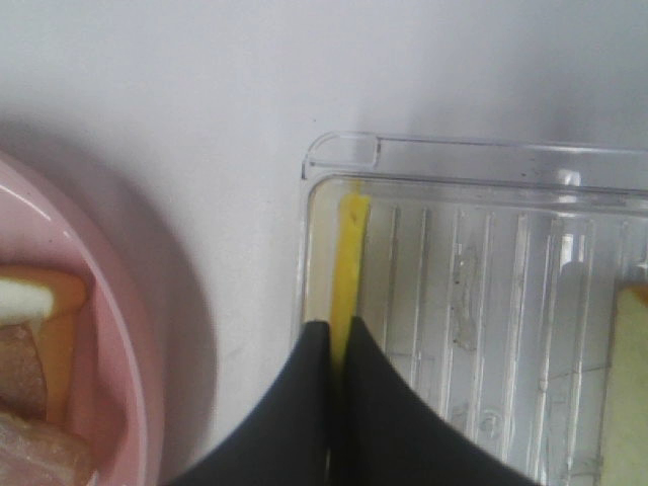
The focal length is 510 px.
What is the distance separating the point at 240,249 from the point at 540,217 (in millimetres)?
110

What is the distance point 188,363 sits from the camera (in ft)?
0.65

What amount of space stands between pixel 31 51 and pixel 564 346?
228 mm

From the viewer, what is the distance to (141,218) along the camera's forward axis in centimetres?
19.8

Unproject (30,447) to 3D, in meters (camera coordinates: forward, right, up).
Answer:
(0.175, -0.101, -0.076)

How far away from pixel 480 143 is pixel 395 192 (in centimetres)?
3.4

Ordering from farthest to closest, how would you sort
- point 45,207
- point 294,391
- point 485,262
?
point 485,262
point 45,207
point 294,391

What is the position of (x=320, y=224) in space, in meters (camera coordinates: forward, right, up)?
(0.189, -0.001, 0.000)

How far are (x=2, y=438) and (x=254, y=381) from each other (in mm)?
87

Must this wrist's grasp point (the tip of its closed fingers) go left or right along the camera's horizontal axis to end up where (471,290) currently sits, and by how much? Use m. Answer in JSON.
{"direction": "right", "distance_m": 0.053}

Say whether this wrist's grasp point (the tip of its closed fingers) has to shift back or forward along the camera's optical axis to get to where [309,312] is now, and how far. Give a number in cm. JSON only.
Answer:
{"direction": "forward", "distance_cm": 7.2}

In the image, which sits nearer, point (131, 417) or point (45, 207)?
point (45, 207)

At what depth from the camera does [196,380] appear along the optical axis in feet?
0.65

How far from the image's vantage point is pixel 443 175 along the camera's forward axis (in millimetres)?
139

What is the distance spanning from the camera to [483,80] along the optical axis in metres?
0.18

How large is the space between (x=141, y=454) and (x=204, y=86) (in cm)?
13.0

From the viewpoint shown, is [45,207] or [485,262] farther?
[485,262]

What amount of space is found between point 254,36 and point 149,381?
127 millimetres

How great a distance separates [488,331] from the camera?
0.18m

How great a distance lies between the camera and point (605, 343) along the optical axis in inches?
7.04

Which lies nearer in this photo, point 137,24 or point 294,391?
point 294,391

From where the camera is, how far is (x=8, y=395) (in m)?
0.17

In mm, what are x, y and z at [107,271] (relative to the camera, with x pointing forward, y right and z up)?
(167, -71, -15)

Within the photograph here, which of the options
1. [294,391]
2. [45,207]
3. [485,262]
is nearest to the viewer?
[294,391]

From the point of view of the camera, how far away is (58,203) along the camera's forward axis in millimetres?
170

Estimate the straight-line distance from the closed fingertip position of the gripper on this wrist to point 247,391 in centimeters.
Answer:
8.9

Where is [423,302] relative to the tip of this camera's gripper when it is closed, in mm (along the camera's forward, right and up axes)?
(66, 36, 3)
